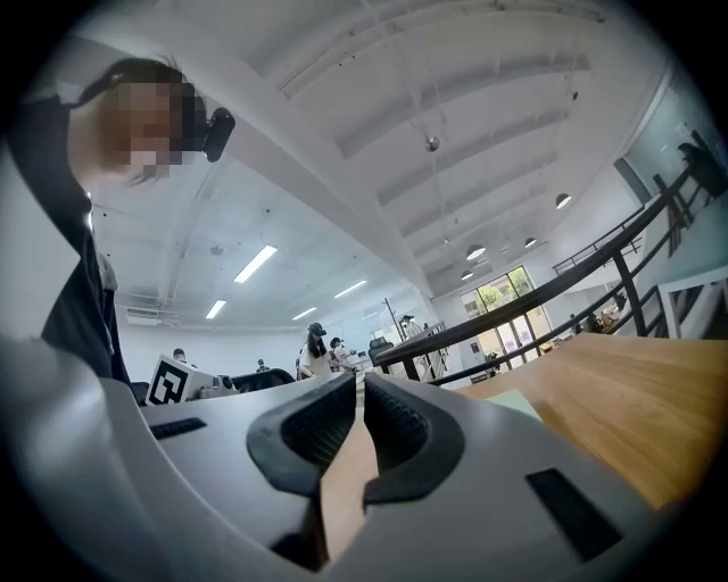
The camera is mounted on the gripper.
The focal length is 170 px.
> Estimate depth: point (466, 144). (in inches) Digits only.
102
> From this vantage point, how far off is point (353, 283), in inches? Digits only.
276
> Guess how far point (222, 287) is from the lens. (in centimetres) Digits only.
420
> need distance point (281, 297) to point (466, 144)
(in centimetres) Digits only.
710
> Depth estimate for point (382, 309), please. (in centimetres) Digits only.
638
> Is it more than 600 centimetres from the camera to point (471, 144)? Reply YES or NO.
NO
